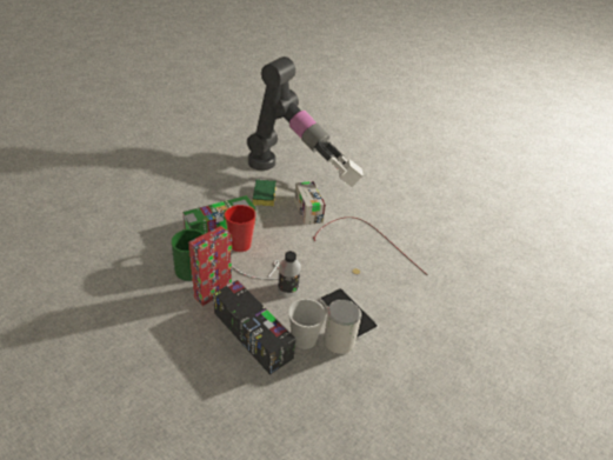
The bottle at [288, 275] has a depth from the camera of 4.1 ft.
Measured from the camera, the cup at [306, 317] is 3.9 ft away.
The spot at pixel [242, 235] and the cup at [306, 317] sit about 1.0 ft from each other.
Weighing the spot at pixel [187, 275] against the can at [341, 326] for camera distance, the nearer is the can at [341, 326].
